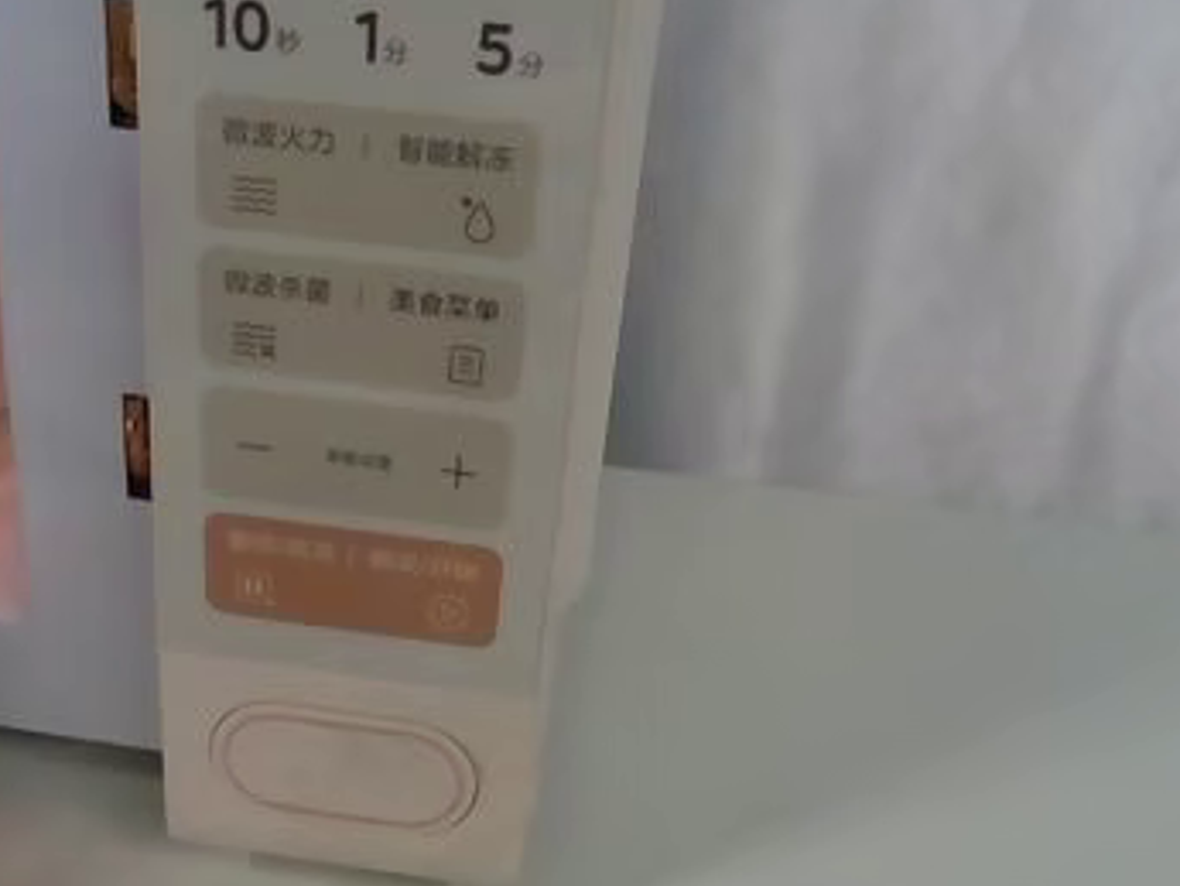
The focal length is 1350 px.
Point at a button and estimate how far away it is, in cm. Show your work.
Pixel: (319, 764)
Edges: (215, 748), (478, 788)
Apparent size = sqrt((478 - 215)**2 + (788 - 748)**2) = 266 px
Actual size ~ 5.6 cm
Depth = focal length * actual size / apparent size = 1350 * 5.6 / 266 = 28.4 cm
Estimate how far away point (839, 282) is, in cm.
54.9
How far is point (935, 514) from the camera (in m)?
0.497
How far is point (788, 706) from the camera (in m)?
0.386
